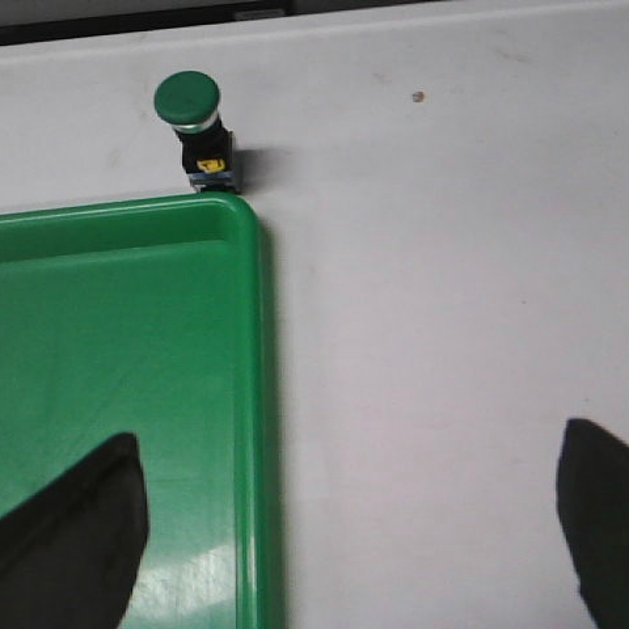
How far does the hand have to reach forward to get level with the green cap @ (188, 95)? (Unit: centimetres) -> 28.4cm
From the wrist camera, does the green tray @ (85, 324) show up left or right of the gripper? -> Left
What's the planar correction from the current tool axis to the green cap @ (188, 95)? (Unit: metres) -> Left: 0.094m; up: 0.051m
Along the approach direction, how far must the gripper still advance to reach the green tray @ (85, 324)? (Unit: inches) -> 10.3in
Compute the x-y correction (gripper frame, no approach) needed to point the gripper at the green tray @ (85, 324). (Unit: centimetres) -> Left: 16.1cm; down: 8.0cm
